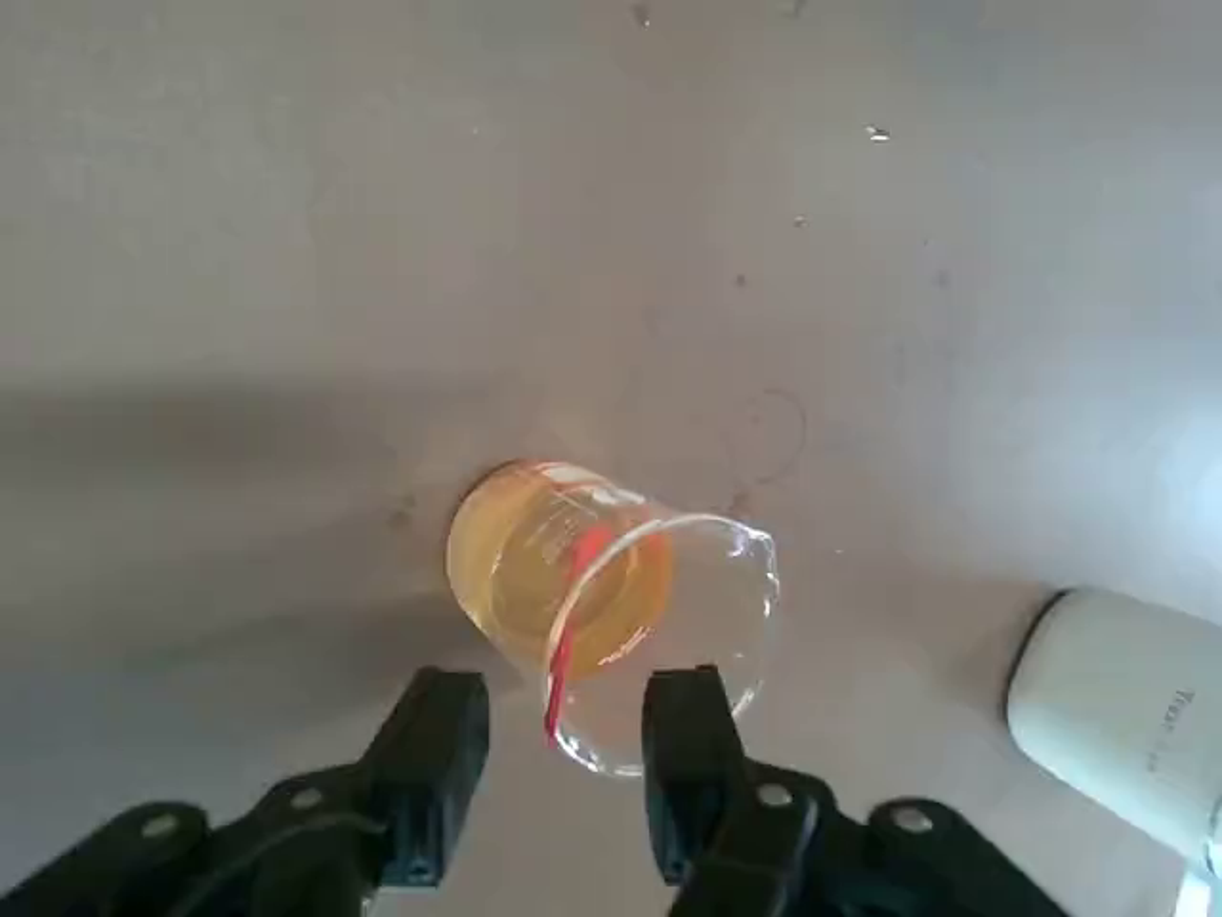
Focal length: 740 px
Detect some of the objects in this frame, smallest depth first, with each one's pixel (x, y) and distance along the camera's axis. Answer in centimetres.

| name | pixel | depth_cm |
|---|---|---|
| clear glass cup | [522, 469] | 26.0 |
| white canister | [1117, 698] | 41.8 |

